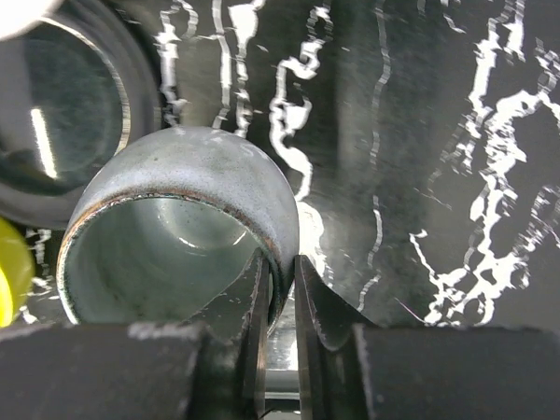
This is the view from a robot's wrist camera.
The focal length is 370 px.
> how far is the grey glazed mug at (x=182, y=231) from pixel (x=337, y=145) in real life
11.0 cm
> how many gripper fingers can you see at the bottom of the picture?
two fingers
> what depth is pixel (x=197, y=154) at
12.8 cm
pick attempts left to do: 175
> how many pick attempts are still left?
175 pick attempts
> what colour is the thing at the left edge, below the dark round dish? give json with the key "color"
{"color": "yellow"}
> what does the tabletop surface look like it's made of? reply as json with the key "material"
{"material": "marble or marble-look stone"}
